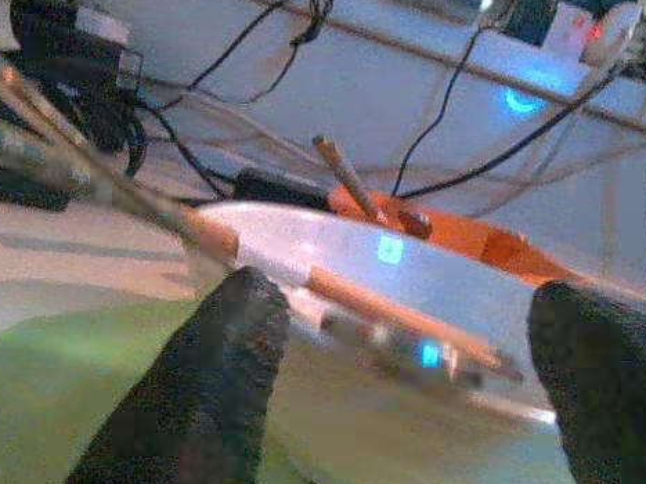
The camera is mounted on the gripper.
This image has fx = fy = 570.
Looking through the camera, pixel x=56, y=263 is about 29 centimetres away.
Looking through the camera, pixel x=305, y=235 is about 23 centimetres away.
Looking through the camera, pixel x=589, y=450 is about 7 centimetres away.
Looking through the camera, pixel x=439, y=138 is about 56 centimetres away.
